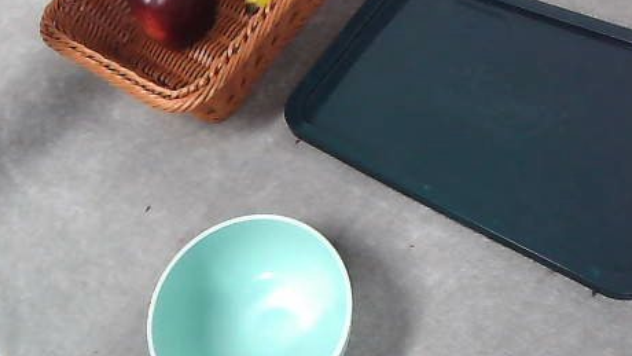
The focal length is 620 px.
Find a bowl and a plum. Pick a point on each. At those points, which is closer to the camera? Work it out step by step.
Bowl: pixel (252, 316), depth ≈ 39.8 cm
Plum: pixel (173, 0), depth ≈ 46.2 cm
Comparison: 39.8 < 46.2
Answer: bowl
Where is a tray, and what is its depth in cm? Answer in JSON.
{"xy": [498, 120], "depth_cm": 39.7}
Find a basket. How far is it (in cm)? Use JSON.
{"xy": [195, 58], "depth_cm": 50.0}
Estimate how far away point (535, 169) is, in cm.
37.5
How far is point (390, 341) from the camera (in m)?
0.37
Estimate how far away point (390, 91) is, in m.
0.43
